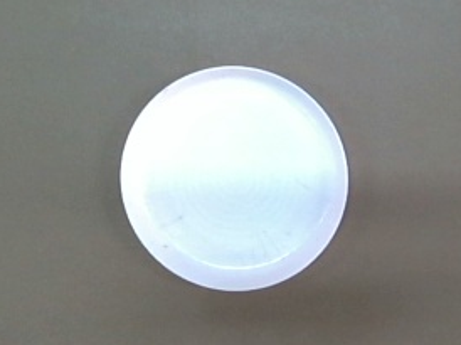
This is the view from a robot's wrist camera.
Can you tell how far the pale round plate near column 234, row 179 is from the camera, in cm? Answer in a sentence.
From the viewpoint of this photo, the pale round plate near column 234, row 179 is 54.1 centimetres away.
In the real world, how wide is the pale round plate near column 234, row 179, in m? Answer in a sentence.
For the pale round plate near column 234, row 179, the width is 0.185 metres.
